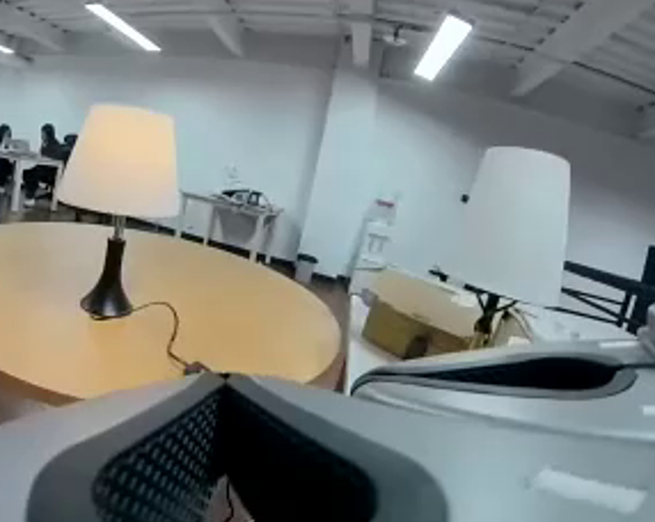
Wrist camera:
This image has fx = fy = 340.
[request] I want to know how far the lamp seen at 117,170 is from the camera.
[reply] 42.3 cm from the camera.
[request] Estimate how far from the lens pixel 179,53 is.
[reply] I'd estimate 403.0 cm.
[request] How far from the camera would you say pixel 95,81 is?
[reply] Somewhere near 407.2 cm.
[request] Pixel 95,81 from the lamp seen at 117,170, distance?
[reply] About 556.7 cm.
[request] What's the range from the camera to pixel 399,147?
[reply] Somewhere near 424.5 cm.
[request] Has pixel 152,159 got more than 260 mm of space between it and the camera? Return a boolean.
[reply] True
